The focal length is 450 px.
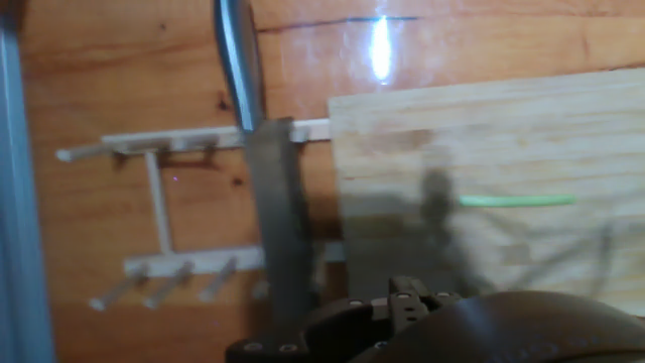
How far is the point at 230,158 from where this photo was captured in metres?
0.44

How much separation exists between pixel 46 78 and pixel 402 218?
0.36m

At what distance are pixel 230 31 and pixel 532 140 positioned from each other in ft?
0.90

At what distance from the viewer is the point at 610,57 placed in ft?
1.35

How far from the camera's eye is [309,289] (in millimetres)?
415

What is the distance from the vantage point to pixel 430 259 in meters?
0.43

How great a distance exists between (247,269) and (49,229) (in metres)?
0.20

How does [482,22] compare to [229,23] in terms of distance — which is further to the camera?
[482,22]

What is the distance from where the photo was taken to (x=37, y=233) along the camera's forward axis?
1.500 feet

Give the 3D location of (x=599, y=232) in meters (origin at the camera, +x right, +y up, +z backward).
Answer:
(0.246, -0.045, -0.417)

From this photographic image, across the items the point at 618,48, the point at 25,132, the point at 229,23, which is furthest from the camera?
the point at 25,132

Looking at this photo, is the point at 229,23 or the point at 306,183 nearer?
the point at 229,23

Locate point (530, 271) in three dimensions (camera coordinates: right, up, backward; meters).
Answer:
(0.188, -0.082, -0.426)

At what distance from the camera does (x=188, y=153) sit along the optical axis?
0.44 m

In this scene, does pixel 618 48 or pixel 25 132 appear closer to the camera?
pixel 618 48

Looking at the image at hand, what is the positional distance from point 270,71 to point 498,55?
0.684ft

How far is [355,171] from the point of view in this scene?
419 mm

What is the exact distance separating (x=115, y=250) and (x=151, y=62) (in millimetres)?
188

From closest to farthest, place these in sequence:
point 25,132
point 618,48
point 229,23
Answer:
point 229,23
point 618,48
point 25,132

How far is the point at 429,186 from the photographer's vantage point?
1.371ft

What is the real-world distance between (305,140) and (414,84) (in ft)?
0.37

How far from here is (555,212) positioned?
1.365 feet

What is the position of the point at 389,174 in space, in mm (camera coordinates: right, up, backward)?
(56, 8, -418)
